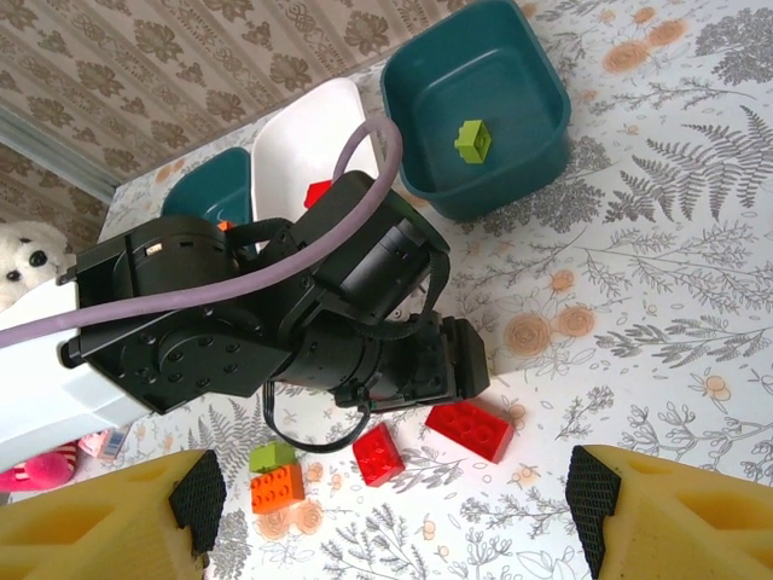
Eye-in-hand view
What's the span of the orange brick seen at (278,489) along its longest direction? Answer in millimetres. 50 mm
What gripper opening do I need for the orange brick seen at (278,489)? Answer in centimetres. 3.3 cm
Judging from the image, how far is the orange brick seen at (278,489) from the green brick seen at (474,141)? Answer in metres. 0.384 m
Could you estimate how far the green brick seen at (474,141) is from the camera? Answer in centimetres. 47.4 cm
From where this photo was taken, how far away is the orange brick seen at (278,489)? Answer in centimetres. 43.2 cm
